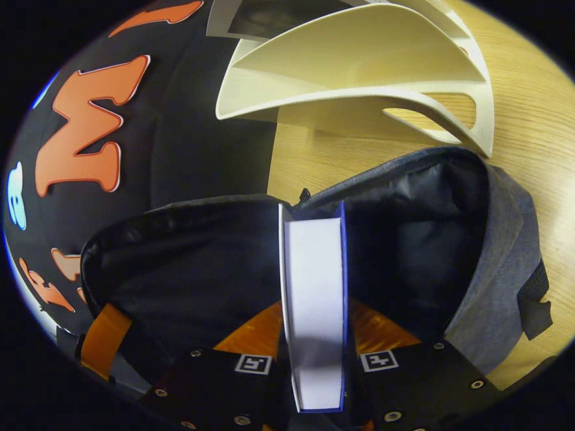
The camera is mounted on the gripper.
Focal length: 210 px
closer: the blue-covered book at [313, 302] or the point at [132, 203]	The blue-covered book at [313, 302].
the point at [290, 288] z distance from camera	10.4 cm.
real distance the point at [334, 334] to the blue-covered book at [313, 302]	2.6 cm.
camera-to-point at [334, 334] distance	9.5 cm.
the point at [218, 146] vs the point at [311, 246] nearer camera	The point at [311, 246].
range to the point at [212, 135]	45.5 cm.
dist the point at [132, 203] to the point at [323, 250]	49.7 cm.
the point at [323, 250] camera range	10.4 cm.
